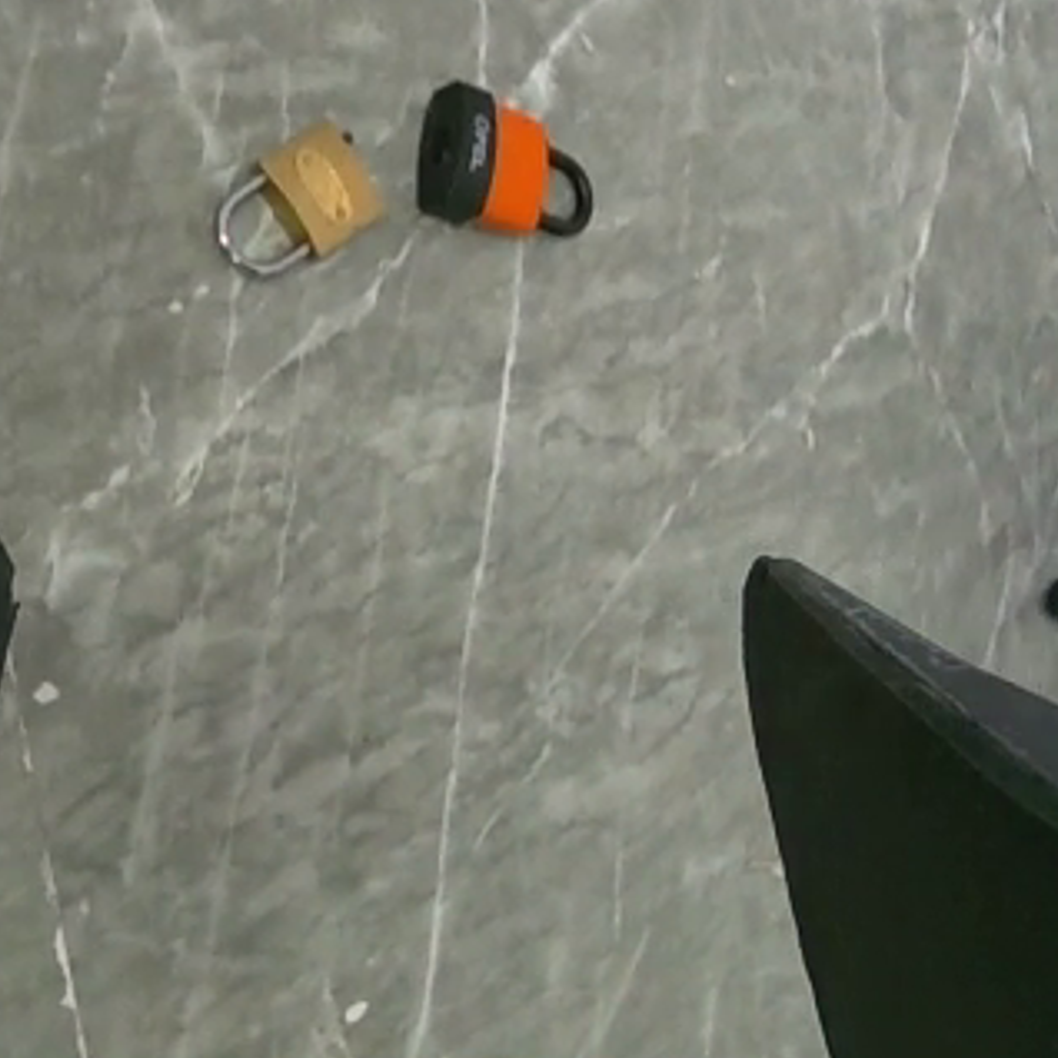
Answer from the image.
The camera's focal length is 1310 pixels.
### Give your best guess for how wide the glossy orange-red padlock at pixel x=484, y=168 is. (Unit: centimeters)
About 4.3 centimeters across.

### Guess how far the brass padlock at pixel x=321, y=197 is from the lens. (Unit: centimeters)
Depth: 42.3 centimeters.

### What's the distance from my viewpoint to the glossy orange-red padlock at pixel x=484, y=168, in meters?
0.445 meters from the camera.

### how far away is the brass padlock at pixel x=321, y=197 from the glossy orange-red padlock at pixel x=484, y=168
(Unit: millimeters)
Somewhere around 60 millimeters.

